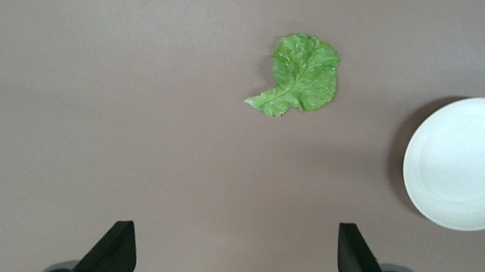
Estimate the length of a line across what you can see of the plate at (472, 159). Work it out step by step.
Physical span ≈ 22.4 cm
Edges: (471, 99), (471, 229)
Span in pixels = 229 - 99 = 130 px
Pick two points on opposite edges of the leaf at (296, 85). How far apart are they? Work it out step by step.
Physical span ≈ 14.1 cm
Edges: (279, 116), (321, 42)
Span in pixels = √((321 - 279)² + (116 - 42)²) = 85 px
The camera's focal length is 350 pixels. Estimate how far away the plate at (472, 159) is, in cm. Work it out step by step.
Depth = focal length · physical span / span in pixels = 350 · 22.4 / 130 = 60.3 cm
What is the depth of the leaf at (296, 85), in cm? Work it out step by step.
Depth = focal length · physical span / span in pixels = 350 · 14.1 / 85 = 58.1 cm
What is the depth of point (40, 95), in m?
0.614
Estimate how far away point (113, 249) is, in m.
0.128
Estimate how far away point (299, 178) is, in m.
0.612
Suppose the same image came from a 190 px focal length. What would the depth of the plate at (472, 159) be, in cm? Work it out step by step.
Depth = focal length · physical span / span in pixels = 190 · 22.4 / 130 = 32.7 cm
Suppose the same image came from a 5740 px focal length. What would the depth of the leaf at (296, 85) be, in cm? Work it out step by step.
Depth = focal length · physical span / span in pixels = 5740 · 14.1 / 85 = 952.2 cm
